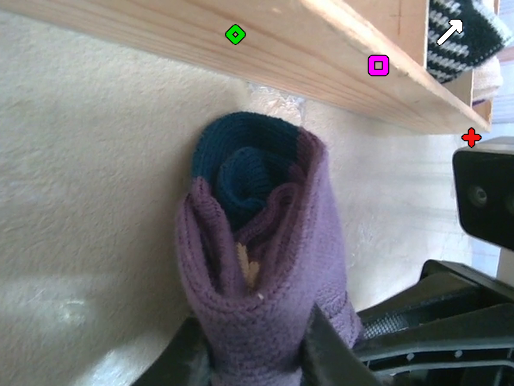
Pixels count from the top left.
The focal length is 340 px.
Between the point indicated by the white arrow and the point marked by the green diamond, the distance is 9.5 centimeters.
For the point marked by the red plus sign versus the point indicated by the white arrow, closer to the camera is the point indicated by the white arrow.
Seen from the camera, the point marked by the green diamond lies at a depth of 7.5 centimeters.
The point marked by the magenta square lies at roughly 9.7 centimeters from the camera.
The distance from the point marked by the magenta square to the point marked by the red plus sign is 51.1 centimeters.
